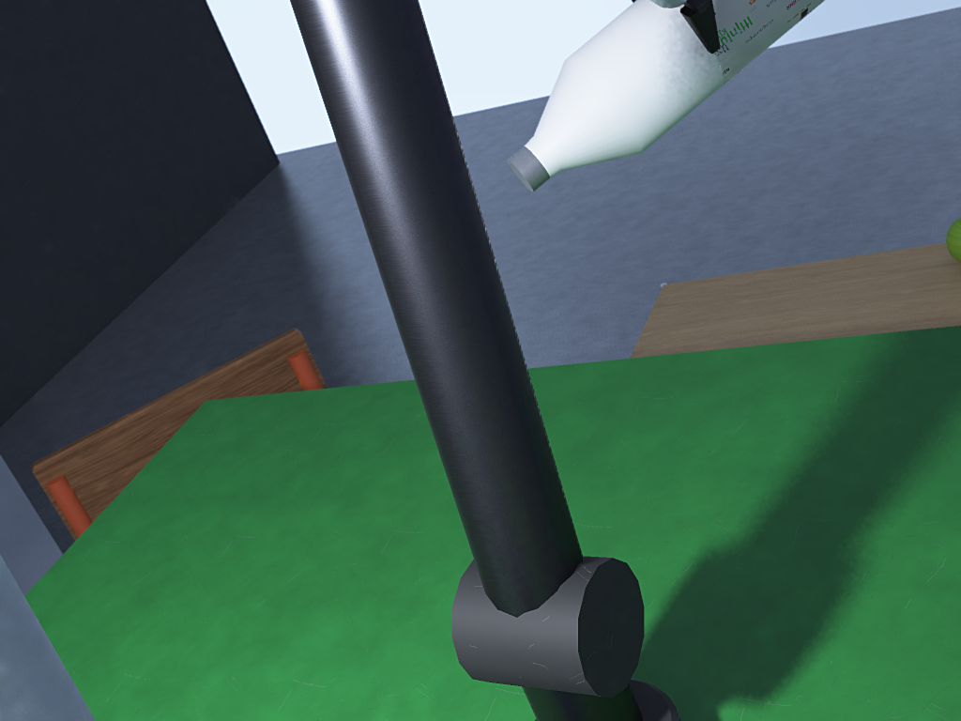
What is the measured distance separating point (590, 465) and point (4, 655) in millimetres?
791

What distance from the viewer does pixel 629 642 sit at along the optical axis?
76.7 centimetres

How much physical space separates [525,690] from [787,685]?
18.2 centimetres

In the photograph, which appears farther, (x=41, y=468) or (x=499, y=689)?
(x=41, y=468)

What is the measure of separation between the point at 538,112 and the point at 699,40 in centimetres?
440.8

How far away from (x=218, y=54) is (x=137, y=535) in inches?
182.11

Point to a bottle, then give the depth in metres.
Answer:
(645, 81), 0.912 metres

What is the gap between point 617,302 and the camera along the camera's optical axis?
11.657 ft

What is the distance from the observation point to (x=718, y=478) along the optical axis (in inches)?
41.92

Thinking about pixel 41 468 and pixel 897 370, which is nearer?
pixel 897 370

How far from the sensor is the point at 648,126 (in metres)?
0.927

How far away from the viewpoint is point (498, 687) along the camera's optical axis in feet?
3.087

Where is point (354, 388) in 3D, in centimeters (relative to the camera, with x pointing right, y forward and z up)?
(-14.0, 144.7, -3.1)

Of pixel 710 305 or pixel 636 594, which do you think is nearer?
pixel 636 594

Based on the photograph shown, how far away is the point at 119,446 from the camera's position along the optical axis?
185.0 centimetres

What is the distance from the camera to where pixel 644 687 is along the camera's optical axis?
0.839 metres

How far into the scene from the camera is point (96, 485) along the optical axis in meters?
1.855

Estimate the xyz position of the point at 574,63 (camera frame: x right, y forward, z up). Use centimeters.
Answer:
(6.7, 92.8, 21.1)
